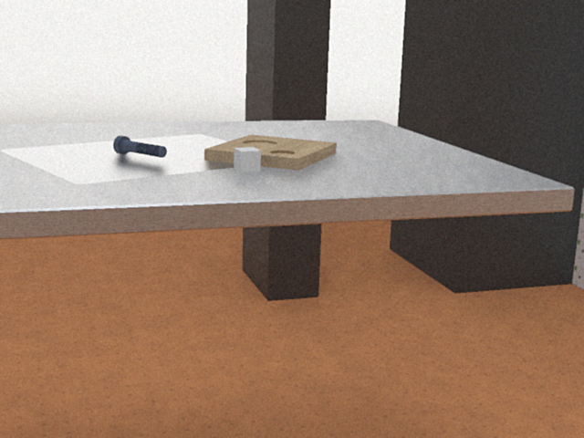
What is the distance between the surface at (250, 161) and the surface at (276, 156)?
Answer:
Roughly 41mm
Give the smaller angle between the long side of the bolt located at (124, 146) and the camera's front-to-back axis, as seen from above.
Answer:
Roughly 55°
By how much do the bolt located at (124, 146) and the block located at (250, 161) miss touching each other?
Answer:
Roughly 95mm
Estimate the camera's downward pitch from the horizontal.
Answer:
Roughly 14°
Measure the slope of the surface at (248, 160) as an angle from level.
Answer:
Roughly 90°
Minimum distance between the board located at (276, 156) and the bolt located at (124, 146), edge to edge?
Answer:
Roughly 48mm
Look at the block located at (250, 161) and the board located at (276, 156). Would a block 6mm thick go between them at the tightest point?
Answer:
Yes
